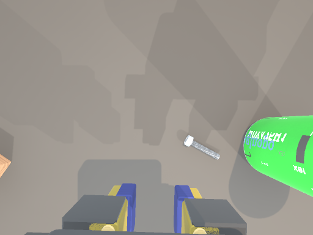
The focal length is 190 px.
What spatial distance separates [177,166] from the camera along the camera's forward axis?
7.00 inches

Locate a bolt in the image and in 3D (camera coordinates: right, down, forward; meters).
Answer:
(200, 147), at (0.039, 0.027, 0.172)

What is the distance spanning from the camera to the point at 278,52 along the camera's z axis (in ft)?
0.598

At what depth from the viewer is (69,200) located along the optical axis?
17.5cm

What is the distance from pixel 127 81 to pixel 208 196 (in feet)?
0.433

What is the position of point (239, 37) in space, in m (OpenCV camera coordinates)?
(0.079, -0.076, 0.182)

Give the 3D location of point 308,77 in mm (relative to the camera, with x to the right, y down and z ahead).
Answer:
(145, -38, 182)

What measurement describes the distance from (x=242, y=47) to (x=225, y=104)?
58mm

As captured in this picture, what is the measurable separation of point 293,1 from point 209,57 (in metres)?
0.099

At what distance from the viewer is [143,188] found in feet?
0.580

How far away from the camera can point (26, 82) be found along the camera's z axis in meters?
0.177

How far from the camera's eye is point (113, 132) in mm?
178

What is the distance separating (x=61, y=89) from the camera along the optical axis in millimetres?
178

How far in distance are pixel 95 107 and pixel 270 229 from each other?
199 millimetres

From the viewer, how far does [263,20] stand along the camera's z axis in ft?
0.600
